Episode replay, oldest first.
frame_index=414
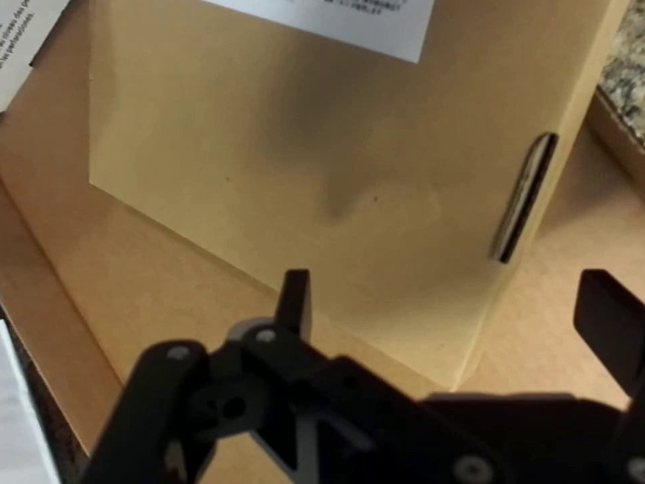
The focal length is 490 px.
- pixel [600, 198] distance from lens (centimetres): 19
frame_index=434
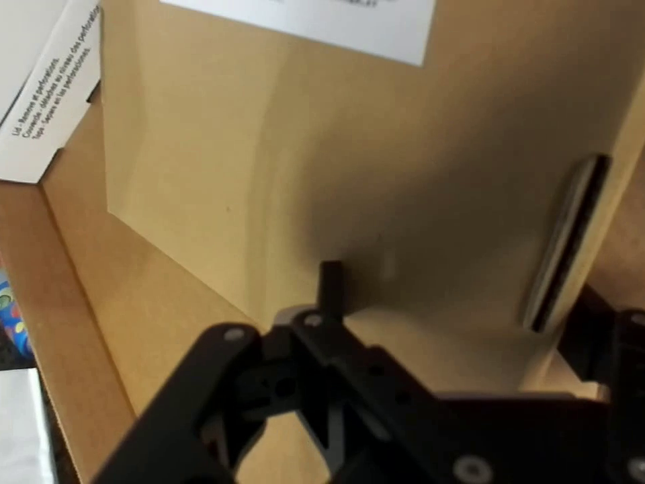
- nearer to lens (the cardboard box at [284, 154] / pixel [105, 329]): cardboard box at [284, 154]
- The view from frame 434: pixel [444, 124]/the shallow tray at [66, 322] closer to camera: pixel [444, 124]
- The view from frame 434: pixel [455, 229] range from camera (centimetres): 12
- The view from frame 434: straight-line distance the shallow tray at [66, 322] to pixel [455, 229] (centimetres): 28
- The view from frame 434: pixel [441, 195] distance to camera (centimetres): 12
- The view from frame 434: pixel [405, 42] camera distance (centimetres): 12
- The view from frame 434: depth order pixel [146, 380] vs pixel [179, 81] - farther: pixel [146, 380]
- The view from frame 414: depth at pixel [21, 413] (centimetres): 31
